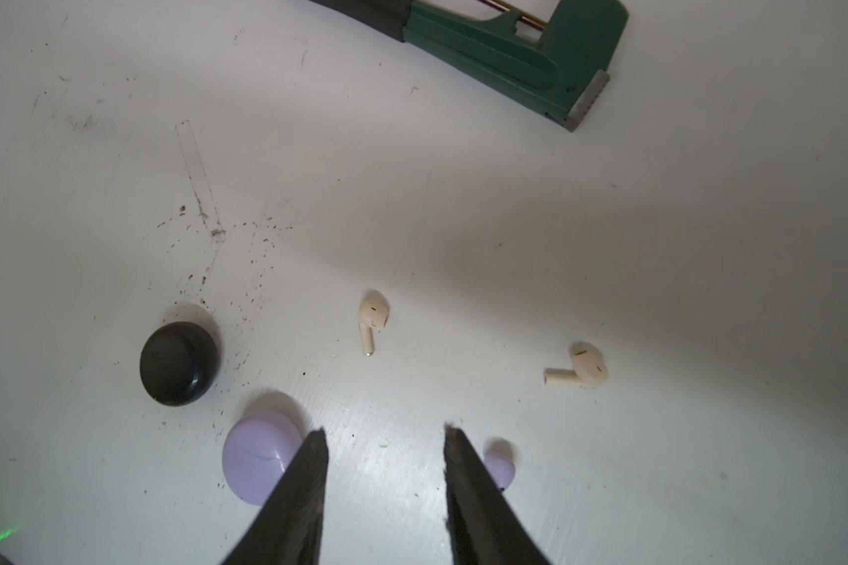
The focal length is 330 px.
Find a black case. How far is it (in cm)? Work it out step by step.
Position in the image: (178, 365)
Edge pixels: (146, 341), (210, 384)
Apparent size = √((210 − 146)² + (384 − 341)²) = 77 px
Physical size ≈ 4.9 cm
Depth = focal length × physical size ÷ apparent size = 330 × 4.9 ÷ 77 = 21.0 cm
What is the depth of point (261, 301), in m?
0.220
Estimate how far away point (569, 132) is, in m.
0.195
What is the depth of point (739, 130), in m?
0.180
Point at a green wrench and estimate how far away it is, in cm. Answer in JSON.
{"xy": [505, 49], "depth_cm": 18.4}
